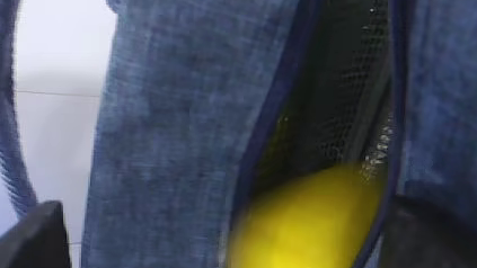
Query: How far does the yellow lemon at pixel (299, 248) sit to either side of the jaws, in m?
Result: It comes to 0.018 metres to the right.
